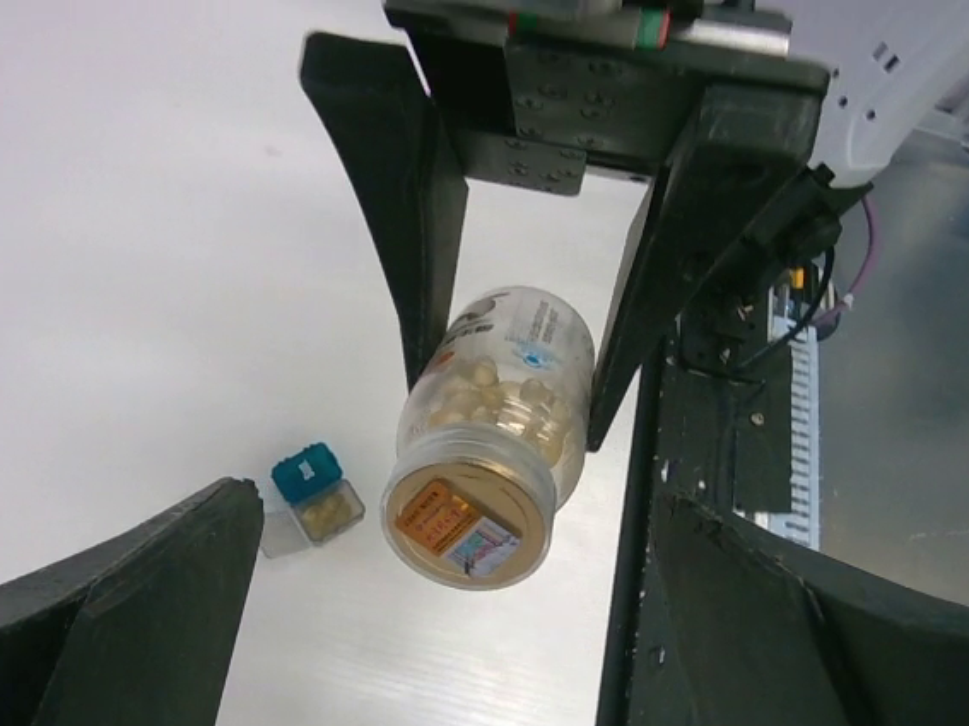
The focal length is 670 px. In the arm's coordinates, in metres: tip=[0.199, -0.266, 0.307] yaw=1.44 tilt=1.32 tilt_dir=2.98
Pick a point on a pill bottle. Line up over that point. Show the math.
Pill bottle: at (493, 419)
Spot straight below the gripper: (454, 495)
Offset right in the image: about 0.009 m
Offset up in the image: about 0.018 m
Image right, in the arm's axes = (cos(yaw), sin(yaw)) = (cos(1.44), sin(1.44)) = (0.130, 0.991)
Image up, in the arm's axes = (-sin(yaw), cos(yaw)) = (-0.991, 0.130)
Move = offset right * image right + offset up * image up = 0.009 * (0.130, 0.991) + 0.018 * (-0.991, 0.130) = (-0.017, 0.011) m
Target = tip + move = (0.199, -0.266) + (-0.017, 0.011) = (0.182, -0.255) m
Distance to move = sqrt((-0.017)^2 + 0.011^2) = 0.02025 m
Lined up already (within 0.02 m)? 0.02025 >= 0.02, so no
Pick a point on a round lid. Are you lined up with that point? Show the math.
Round lid: at (465, 528)
Spot straight below the gripper: (454, 495)
Offset right in the image: about 0.003 m
Offset up in the image: about -0.007 m
Image right, in the arm's axes = (cos(yaw), sin(yaw)) = (cos(1.44), sin(1.44)) = (0.130, 0.991)
Image up, in the arm's axes = (-sin(yaw), cos(yaw)) = (-0.991, 0.130)
Move = offset right * image right + offset up * image up = 0.003 * (0.130, 0.991) + (-0.007) * (-0.991, 0.130) = (0.007, 0.002) m
Target = tip + move = (0.199, -0.266) + (0.007, 0.002) = (0.206, -0.264) m
Distance to move = sqrt(0.007^2 + 0.002^2) = 0.007 m
Lined up (within 0.02 m)? 0.007 < 0.02, so yes
